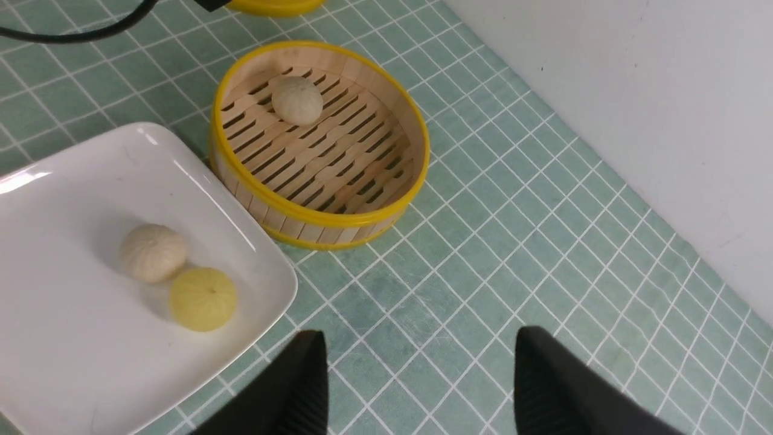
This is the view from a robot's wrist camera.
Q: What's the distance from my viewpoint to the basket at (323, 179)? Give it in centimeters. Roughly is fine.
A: approximately 57 cm
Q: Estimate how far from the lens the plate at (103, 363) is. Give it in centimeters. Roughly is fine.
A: approximately 44 cm
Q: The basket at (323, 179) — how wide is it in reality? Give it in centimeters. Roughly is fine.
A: approximately 23 cm
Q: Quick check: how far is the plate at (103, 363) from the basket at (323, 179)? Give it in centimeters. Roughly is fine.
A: approximately 26 cm
